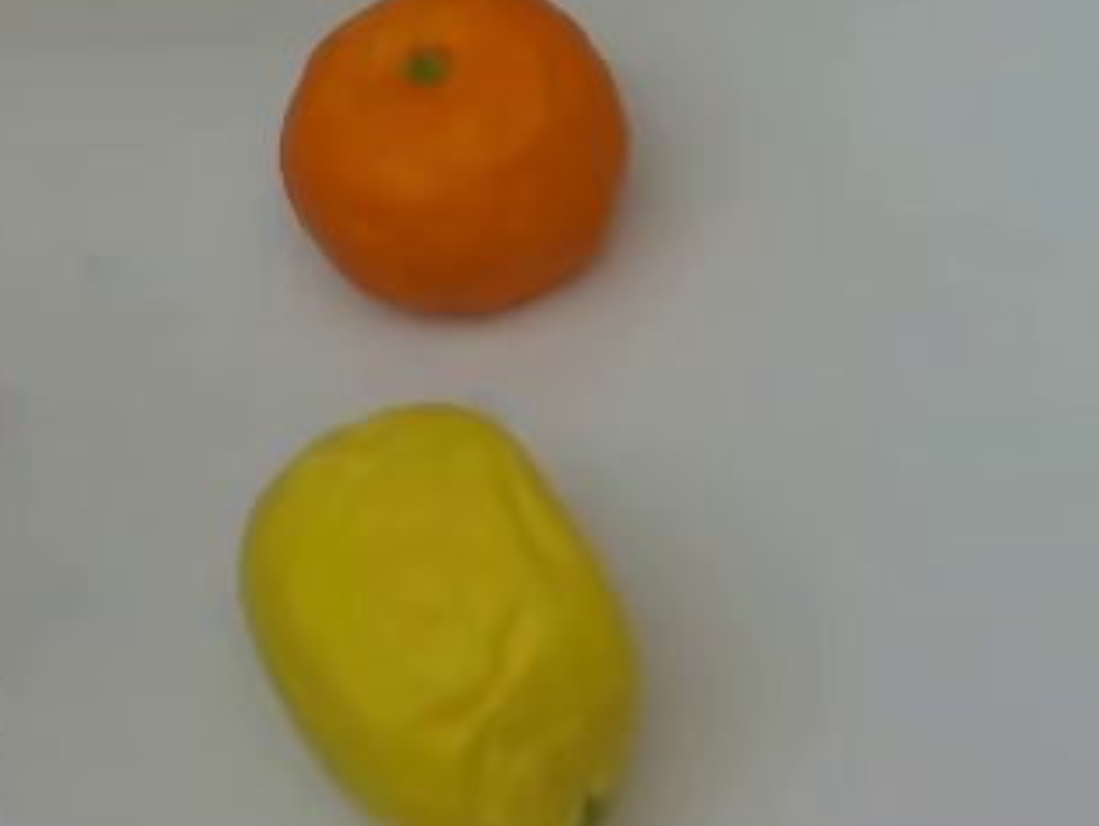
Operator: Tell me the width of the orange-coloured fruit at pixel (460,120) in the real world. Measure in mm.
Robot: 69 mm
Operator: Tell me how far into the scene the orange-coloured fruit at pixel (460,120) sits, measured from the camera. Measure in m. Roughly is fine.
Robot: 0.42 m
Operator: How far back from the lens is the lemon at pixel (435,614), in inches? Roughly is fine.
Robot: 14 in
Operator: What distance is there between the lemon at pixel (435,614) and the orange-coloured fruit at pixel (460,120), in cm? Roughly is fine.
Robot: 11 cm
